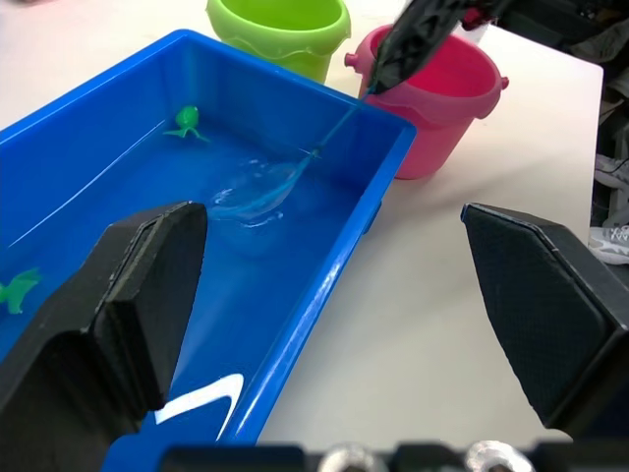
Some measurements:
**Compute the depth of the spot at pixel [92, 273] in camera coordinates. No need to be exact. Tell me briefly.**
I'd say 6 centimeters.

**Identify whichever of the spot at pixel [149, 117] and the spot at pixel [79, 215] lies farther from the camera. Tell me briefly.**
Probably the spot at pixel [149, 117].

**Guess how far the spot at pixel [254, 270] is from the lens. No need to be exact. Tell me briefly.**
25 centimeters, roughly.

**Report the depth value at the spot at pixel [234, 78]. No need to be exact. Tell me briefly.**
I'd say 29 centimeters.

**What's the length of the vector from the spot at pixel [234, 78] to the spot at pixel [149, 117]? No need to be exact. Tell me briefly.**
It's about 7 centimeters.

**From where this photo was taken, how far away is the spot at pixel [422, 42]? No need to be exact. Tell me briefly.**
I'd say 24 centimeters.

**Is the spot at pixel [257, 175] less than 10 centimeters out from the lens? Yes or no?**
No

